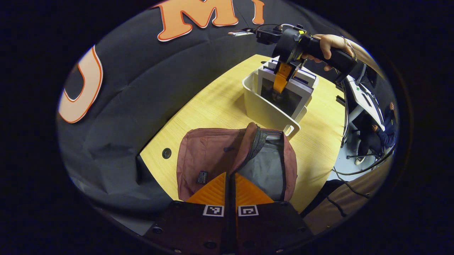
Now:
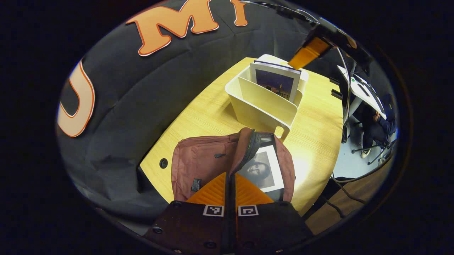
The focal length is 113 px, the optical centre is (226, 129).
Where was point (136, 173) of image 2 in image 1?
[135, 163]
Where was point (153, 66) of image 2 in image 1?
[168, 52]
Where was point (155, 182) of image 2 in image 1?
[155, 173]
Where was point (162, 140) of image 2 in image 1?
[166, 129]
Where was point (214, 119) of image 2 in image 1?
[223, 111]
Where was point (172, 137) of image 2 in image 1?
[178, 126]
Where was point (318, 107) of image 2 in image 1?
[323, 111]
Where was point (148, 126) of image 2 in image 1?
[154, 114]
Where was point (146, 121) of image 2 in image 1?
[153, 109]
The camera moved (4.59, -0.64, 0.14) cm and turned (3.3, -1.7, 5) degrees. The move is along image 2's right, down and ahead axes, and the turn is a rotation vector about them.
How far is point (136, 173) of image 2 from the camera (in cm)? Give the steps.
Match in image 1: (135, 163)
Lens distortion: too large to triangulate
Depth by eye ≈ 38.6 cm
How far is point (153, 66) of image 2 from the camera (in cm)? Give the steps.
Match in image 1: (168, 52)
Lens distortion: too large to triangulate
Depth by eye ≈ 25.7 cm
